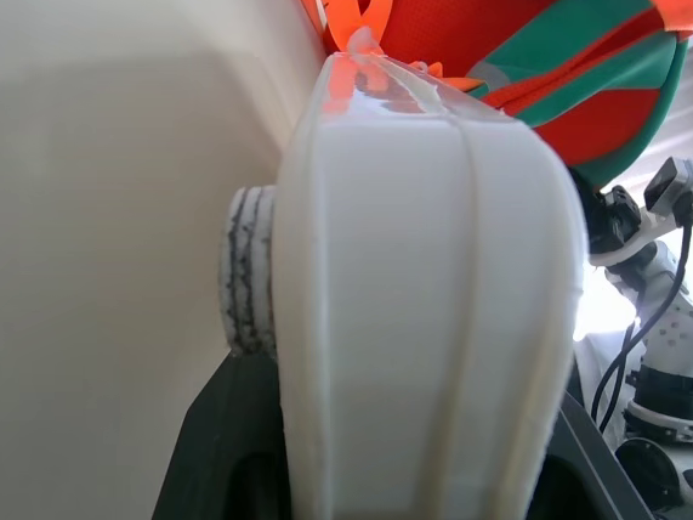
[INFO] the box seen at (426, 331) camera range (cm): 5.5
[INFO] point-to-point distance the surface at (233, 209)–the box seen at (426, 331) (cm): 3.0
[INFO] real distance the surface at (188, 424) to the surface at (185, 467) (cm): 0.7
[INFO] depth to the surface at (353, 7) (cm): 37.9
[INFO] Distance (the surface at (276, 465), the surface at (225, 451)) (cm): 0.7
[INFO] true distance the surface at (426, 342) to the surface at (353, 7) (cm): 38.5
[INFO] lens-to-surface at (233, 209) distance (cm): 6.4
[INFO] the surface at (276, 465) depth value (cm): 6.1
